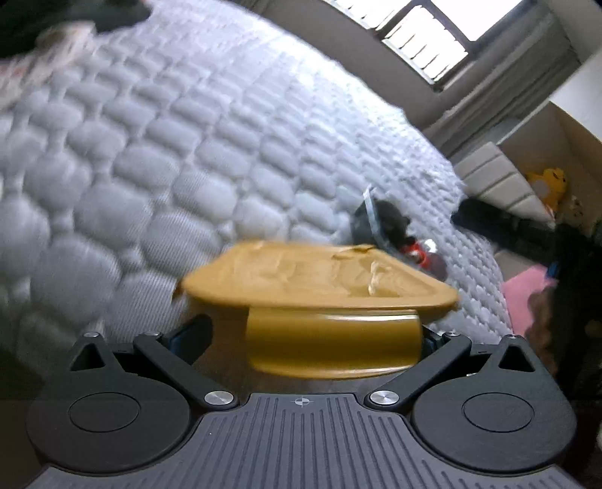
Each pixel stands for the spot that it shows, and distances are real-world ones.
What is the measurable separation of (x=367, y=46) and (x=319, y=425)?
2299 millimetres

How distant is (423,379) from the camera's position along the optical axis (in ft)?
0.22

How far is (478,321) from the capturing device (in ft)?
1.79

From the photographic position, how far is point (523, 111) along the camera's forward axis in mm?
1610

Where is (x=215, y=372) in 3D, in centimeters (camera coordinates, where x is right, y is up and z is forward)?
(-6.5, -9.5, 19.3)

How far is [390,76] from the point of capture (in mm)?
1829

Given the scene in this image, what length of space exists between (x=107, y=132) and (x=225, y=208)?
0.17m

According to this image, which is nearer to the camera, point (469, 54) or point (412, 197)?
point (412, 197)

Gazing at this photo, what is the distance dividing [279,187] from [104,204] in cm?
22.1

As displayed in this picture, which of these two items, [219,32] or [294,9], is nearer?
[219,32]

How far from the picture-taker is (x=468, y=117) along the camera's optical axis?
5.930 ft

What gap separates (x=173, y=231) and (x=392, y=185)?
522mm

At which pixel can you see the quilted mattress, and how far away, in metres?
(187, 150), 0.299 metres

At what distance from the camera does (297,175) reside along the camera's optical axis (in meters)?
0.40

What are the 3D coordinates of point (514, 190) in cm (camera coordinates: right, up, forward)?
(105.6, 28.1, 107.9)

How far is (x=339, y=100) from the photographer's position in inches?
30.34

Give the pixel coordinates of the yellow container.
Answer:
(331, 342)

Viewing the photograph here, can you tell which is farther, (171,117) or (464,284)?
(464,284)

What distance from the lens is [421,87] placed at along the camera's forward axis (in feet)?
6.06
